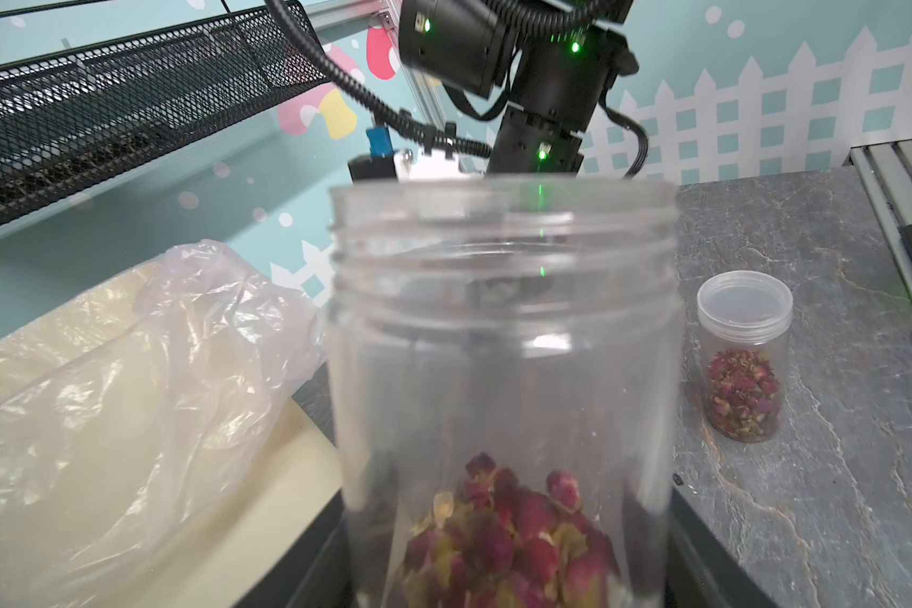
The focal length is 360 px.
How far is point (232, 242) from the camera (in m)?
0.52
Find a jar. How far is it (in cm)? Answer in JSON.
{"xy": [743, 301], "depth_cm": 24.2}
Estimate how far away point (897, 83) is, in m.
0.47
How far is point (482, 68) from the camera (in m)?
0.20
